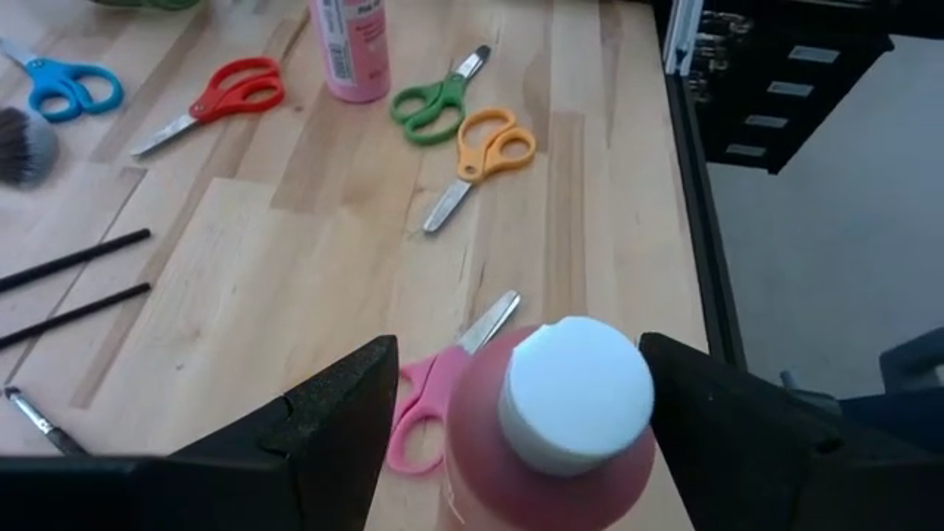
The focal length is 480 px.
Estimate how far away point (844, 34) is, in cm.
46.4
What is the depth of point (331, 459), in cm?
6.9
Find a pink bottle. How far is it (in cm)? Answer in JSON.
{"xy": [549, 434], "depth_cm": 8.2}
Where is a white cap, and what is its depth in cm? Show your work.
Location: (575, 400)
Edges: (504, 436), (639, 353)
Size in the image = √((639 − 504)² + (436 − 353)²) = 158 px
Real size ≈ 3.0 cm
Depth = focal length × real size ÷ size in the image = 480 × 3.0 ÷ 158 = 9.1 cm
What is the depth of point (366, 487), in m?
0.084
